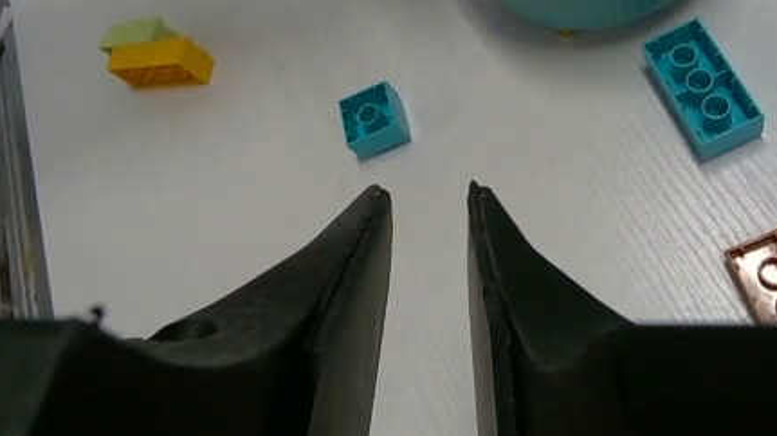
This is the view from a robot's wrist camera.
If the small teal lego at (707, 99) were slid straight up to the top edge of the photo, would it still be in the left half?
a. no
b. yes
a

If x were measured rightward from the left edge, which of the small teal lego at (707, 99) and the image centre would have the higher x, the centre or the object?
a. the object
b. the centre
a

